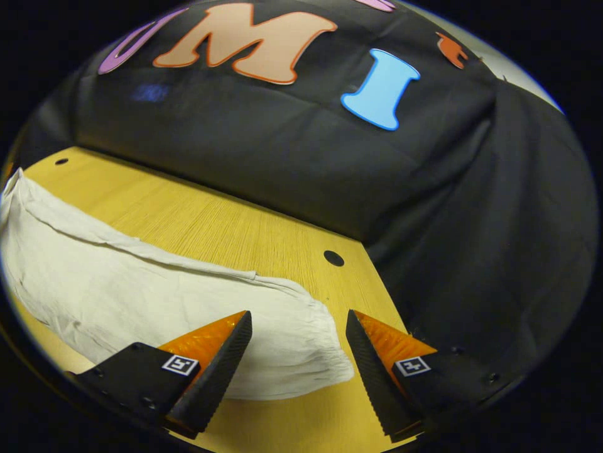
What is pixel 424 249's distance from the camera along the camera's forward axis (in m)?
0.661

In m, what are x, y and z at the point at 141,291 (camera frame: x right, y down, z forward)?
(-0.186, 0.084, 0.166)

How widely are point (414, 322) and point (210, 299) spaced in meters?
0.665

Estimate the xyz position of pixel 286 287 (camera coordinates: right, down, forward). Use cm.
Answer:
(-2.3, 10.9, 30.3)

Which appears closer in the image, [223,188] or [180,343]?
[180,343]

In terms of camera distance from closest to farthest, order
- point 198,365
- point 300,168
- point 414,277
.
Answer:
point 198,365 → point 300,168 → point 414,277

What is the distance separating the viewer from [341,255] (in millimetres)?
510

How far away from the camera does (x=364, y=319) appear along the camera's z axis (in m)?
0.120

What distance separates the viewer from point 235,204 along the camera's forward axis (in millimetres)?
481

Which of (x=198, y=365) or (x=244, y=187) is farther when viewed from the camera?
(x=244, y=187)

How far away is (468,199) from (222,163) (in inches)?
33.38

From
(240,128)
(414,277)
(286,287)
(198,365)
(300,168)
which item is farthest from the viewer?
(414,277)

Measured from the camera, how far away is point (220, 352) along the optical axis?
0.260 ft

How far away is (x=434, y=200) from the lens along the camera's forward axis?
2.005 feet

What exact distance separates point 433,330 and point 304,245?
544mm

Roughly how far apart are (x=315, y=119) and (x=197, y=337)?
47.8 cm

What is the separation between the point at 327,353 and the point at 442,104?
77.7 cm

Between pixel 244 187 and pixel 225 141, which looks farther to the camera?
pixel 244 187

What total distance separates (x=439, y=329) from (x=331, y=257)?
47.6cm

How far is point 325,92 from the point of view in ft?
1.177

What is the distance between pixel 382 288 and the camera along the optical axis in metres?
0.451

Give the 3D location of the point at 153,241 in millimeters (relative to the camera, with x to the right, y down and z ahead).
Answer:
(-233, 25, 254)

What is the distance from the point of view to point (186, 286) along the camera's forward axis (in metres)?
0.216
